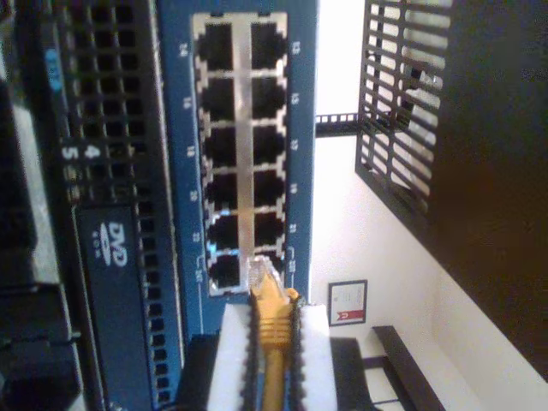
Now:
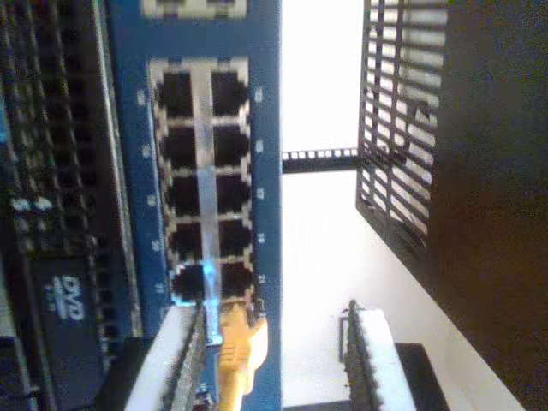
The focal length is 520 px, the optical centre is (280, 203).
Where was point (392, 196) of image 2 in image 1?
[393, 158]
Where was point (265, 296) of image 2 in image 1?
[295, 245]
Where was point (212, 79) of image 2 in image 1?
[252, 32]
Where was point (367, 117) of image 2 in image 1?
[369, 80]
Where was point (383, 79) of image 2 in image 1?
[385, 42]
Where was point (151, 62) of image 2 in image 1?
[194, 15]
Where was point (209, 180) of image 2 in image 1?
[246, 131]
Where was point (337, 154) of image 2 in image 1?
[334, 120]
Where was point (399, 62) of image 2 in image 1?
[404, 24]
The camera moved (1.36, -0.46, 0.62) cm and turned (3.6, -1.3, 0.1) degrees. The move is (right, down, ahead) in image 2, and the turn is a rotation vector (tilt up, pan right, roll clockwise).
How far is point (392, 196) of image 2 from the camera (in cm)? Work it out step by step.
Match in image 1: (393, 158)
Lens distortion: small
Corrected for the turn = (393, 158) rotated by (-3.6, 1.3, -0.1) degrees = (405, 190)
Disparity in x = 405 - 392 = 13 px
Pixels from centre = 405 - 280 = 125 px
Depth = (focal length * move right - pixels from centre * move ahead) / disparity = (520 * 1.36 - 125 * 0.62) / 13 = (707.2 - 77.5) / 13 = 629.7 / 13 = 48.4 cm
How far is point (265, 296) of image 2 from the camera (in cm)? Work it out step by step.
Match in image 1: (295, 245)
Lens distortion: small
Corrected for the turn = (295, 245) rotated by (-3.6, 1.3, -0.1) degrees = (307, 278)
Disparity in x = 307 - 265 = 42 px
Pixels from centre = 307 - 280 = 27 px
Depth = (focal length * move right - pixels from centre * move ahead) / disparity = (520 * 1.36 - 27 * 0.62) / 42 = (707.2 - 16.74) / 42 = 690.46 / 42 = 16.4 cm
